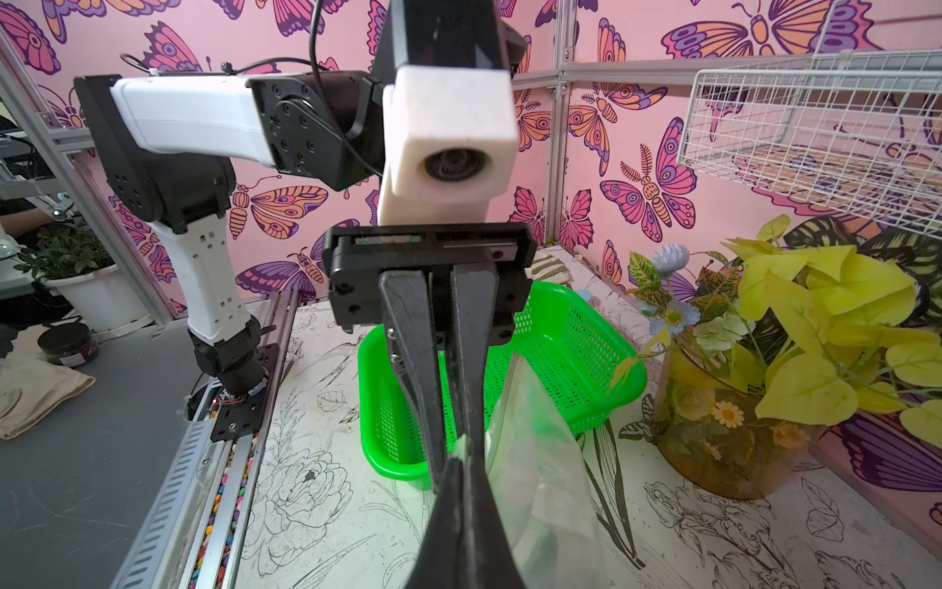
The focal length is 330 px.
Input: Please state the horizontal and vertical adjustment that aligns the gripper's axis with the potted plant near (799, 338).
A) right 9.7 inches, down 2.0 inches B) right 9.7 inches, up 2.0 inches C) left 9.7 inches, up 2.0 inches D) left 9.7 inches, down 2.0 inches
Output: A
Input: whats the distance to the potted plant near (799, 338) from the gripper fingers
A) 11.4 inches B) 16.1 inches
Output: A
